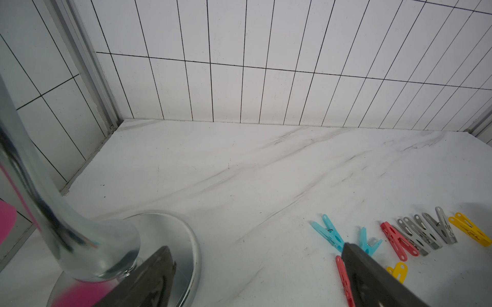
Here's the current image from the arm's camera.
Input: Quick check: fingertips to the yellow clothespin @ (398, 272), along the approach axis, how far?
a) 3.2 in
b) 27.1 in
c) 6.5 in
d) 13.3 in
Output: a
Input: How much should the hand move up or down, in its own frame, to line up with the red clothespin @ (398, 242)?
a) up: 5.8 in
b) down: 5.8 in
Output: b
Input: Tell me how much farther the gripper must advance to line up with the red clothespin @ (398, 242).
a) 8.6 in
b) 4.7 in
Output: b
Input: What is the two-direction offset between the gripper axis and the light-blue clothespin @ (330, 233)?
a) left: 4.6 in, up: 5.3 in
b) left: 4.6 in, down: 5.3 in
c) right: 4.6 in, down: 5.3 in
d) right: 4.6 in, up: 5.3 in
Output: c
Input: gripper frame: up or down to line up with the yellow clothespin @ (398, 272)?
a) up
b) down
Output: b
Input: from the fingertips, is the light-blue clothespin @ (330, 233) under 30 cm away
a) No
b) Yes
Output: b
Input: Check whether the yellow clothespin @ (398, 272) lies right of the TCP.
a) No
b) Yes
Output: b
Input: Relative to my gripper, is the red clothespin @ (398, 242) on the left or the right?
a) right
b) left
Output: a
